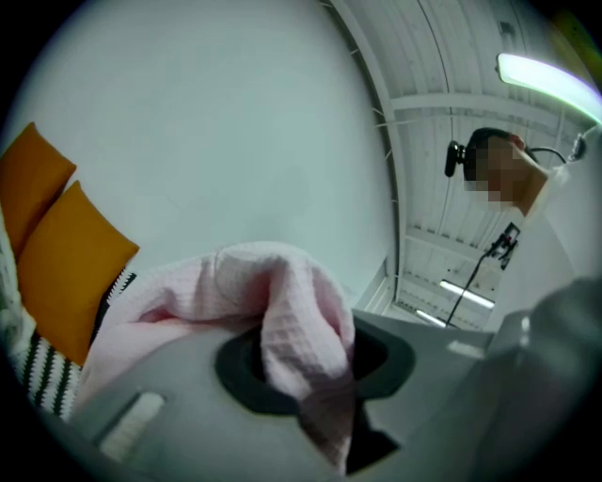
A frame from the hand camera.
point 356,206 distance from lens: 1.43 m
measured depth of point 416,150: 1.32 m
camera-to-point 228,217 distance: 0.72 m
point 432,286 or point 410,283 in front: Point 432,286
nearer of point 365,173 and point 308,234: Point 308,234
